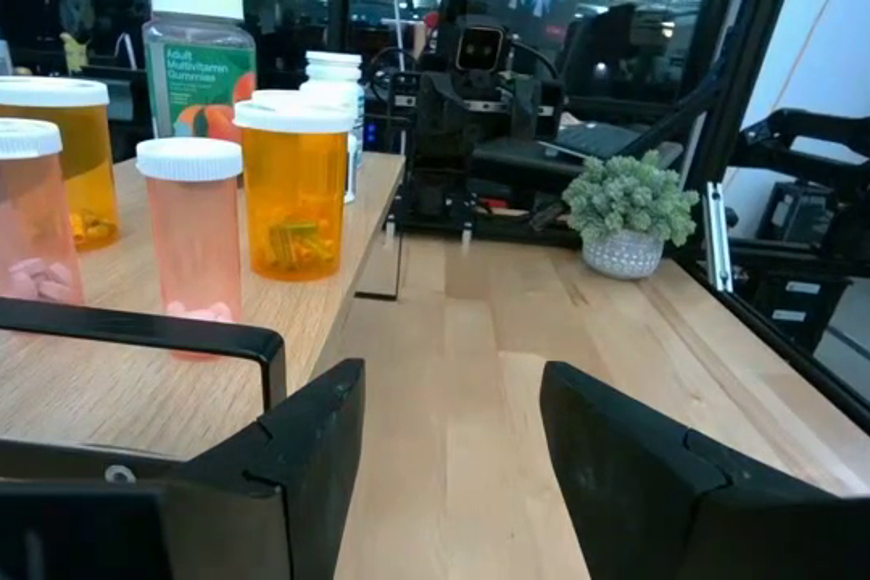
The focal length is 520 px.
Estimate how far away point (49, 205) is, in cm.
15.8
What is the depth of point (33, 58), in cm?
211.5
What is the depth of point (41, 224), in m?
0.158
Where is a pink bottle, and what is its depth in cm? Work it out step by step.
Location: (192, 226)
Endpoints: (152, 229), (239, 229)
Apparent size = 239 - 152 = 87 px
Physical size ≈ 2.4 cm
Depth = focal length · physical size / apparent size = 520 · 2.4 / 87 = 14.3 cm
